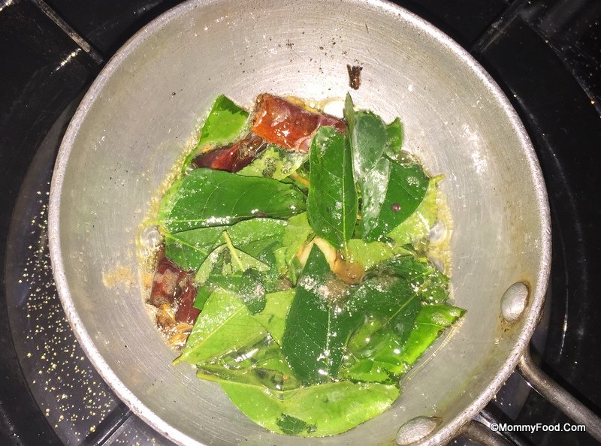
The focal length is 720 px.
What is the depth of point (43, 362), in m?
0.210
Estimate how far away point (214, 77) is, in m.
0.207
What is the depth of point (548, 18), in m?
0.236
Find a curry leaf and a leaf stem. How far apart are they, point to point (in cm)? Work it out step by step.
Curry leaf: at (312, 406), depth ≈ 18.3 cm
Leaf stem: at (233, 251), depth ≈ 18.8 cm
Gap in the image plane ≈ 4.4 cm
Depth gap = 18.8 - 18.3 = 0.5 cm
Straight-line distance = sqrt(gap in the image plane^2 + depth gap^2) = sqrt(4.4^2 + 0.5^2) = 4.4 cm
